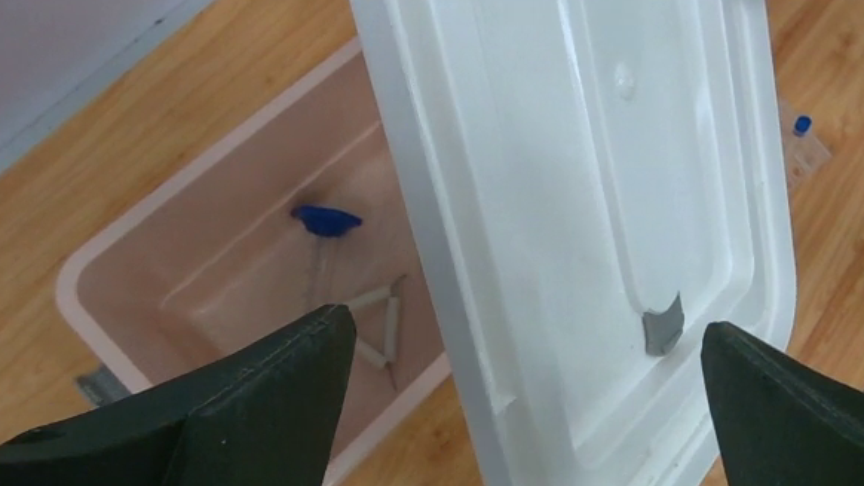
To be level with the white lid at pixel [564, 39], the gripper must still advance 9.6 centimetres.
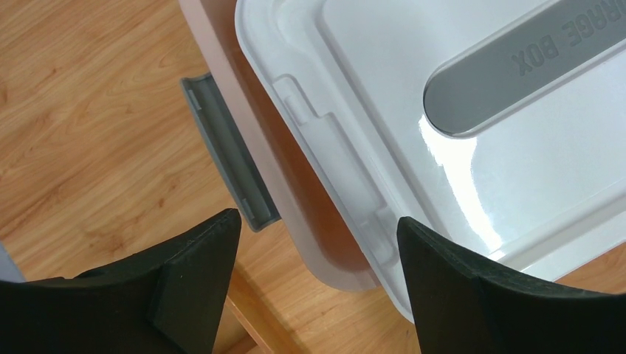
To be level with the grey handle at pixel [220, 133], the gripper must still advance 6.3 centimetres.
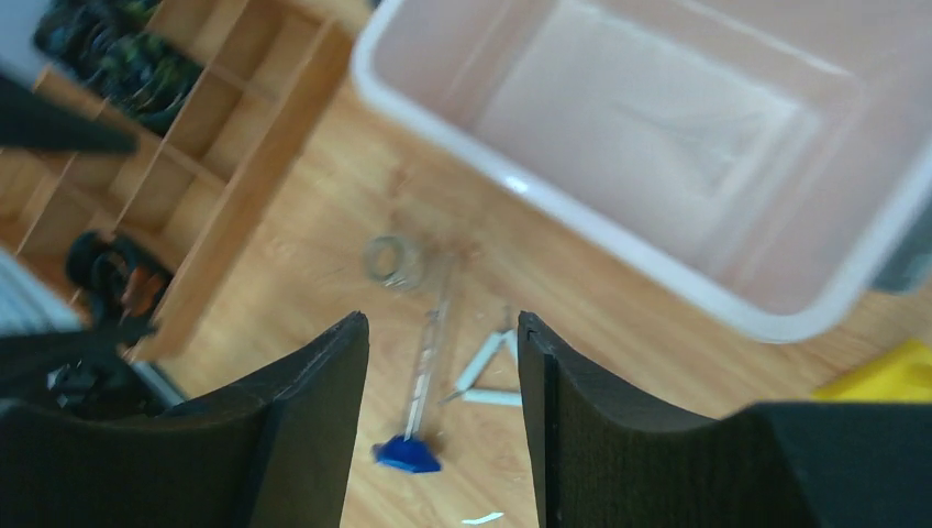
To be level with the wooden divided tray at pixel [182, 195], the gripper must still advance 26.8 centimetres.
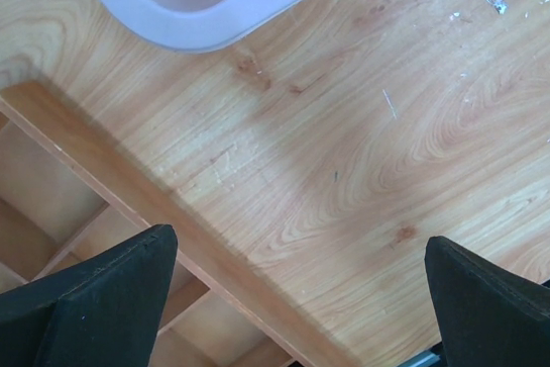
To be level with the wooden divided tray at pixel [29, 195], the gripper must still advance 10.5 centimetres.
